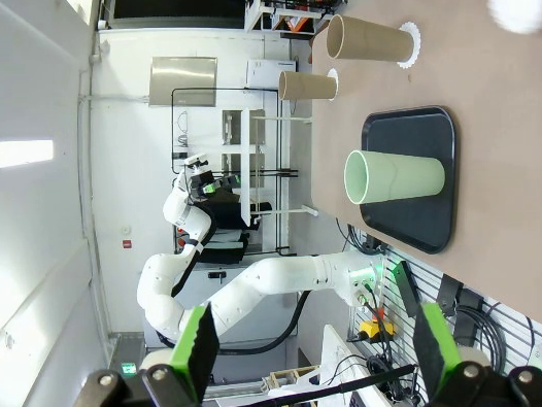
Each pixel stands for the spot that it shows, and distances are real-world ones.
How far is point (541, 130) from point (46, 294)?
349.3 centimetres

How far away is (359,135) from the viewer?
909 mm

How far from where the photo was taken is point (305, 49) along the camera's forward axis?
4242mm

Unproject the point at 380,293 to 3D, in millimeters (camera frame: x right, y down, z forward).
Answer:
(337, 278, 1082)

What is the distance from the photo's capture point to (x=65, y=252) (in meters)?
3.383

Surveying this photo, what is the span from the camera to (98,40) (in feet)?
12.997

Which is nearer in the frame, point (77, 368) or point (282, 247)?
point (77, 368)

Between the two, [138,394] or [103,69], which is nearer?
[138,394]

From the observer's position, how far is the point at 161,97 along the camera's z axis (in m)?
4.189

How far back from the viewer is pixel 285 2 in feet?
9.438

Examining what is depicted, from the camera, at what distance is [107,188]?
426.8 cm

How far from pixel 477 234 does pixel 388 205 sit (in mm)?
279

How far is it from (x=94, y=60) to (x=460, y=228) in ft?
15.076

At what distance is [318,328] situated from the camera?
3.853 meters

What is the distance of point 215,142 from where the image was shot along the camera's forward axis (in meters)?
4.324

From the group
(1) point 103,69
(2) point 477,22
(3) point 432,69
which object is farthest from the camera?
(1) point 103,69

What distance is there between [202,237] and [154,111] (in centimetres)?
338.2

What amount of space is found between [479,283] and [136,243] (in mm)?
4438

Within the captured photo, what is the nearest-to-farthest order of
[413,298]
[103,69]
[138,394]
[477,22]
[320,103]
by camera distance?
[138,394] < [477,22] < [413,298] < [320,103] < [103,69]

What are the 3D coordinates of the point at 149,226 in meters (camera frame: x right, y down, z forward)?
(-1.511, 0.281, 4.425)

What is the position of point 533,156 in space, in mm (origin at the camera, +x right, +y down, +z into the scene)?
(345, -63, 397)

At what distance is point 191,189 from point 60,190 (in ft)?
9.348

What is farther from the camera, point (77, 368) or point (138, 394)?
point (77, 368)
